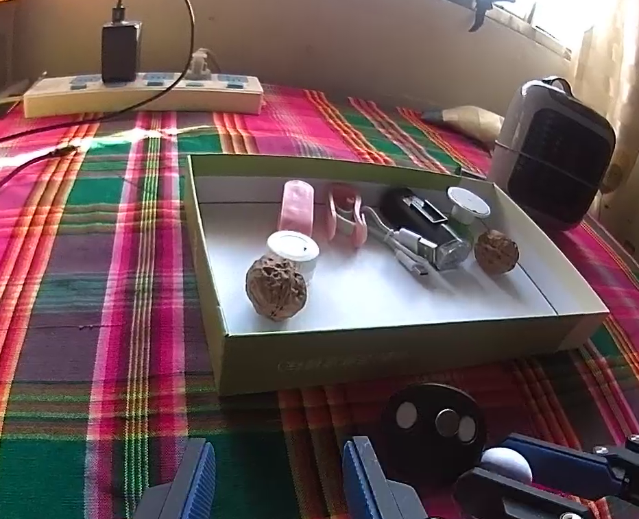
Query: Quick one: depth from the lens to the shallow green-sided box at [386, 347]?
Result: 16.4 cm
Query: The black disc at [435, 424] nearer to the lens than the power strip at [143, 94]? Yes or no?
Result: Yes
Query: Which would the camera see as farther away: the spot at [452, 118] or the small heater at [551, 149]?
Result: The spot at [452, 118]
